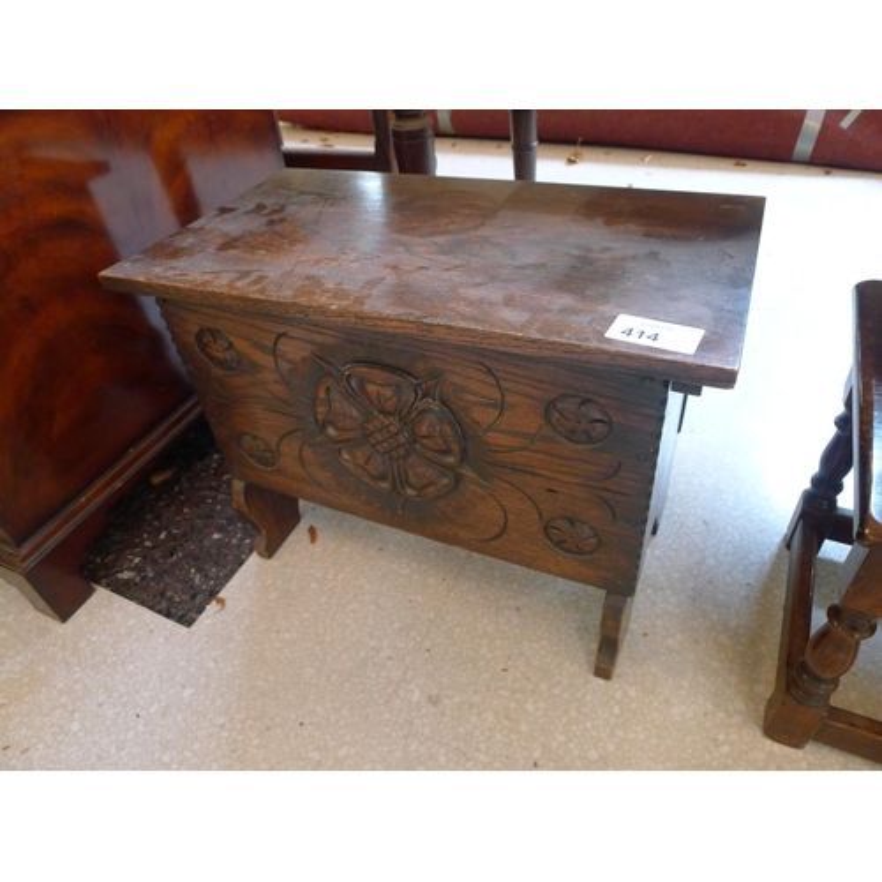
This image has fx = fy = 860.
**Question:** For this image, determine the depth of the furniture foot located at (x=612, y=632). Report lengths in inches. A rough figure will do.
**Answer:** 31 inches

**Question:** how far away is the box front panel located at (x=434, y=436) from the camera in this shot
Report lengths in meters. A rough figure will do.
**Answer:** 0.73 meters

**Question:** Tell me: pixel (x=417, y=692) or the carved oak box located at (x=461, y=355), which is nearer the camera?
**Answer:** the carved oak box located at (x=461, y=355)

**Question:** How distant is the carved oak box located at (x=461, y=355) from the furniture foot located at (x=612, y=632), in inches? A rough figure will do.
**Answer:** 12 inches

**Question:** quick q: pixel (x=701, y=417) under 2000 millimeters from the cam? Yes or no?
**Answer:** yes

